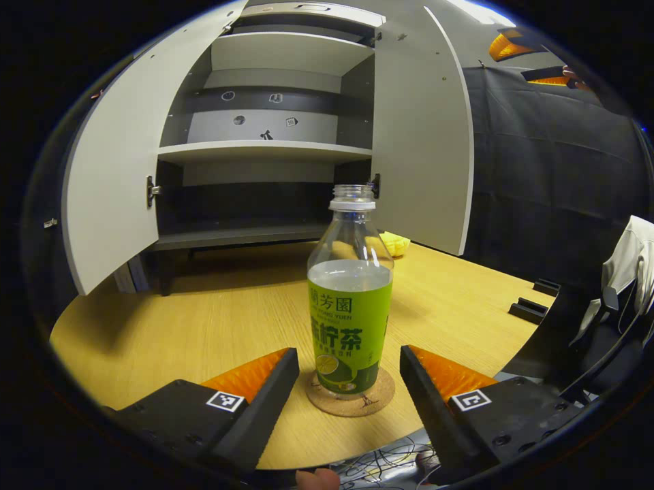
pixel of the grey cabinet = (x=268, y=152)
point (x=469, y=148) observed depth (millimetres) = 239
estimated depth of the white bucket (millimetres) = Not in view
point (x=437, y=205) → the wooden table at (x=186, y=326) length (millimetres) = 475
